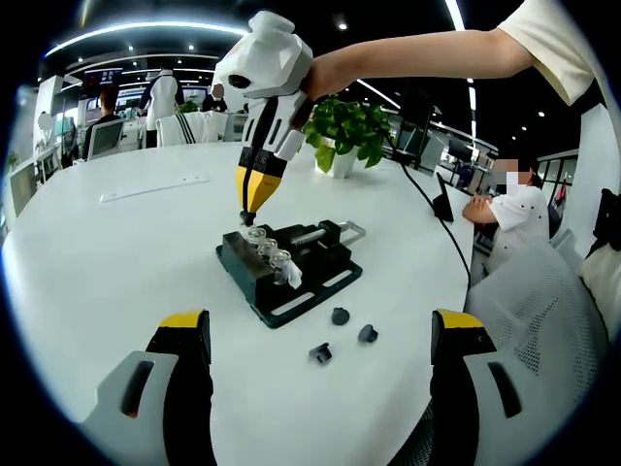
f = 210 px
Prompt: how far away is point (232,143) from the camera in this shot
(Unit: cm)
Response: I'd estimate 101.6 cm.

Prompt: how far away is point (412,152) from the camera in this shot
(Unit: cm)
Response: I'd estimate 173.3 cm.

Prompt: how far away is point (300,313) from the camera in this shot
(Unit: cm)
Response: I'd estimate 19.3 cm.

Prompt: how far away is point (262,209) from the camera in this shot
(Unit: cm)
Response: I'd estimate 38.4 cm.

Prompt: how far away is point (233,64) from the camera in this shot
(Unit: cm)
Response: I'd estimate 12.0 cm.

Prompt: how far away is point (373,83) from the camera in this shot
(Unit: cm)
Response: I'd estimate 464.0 cm.

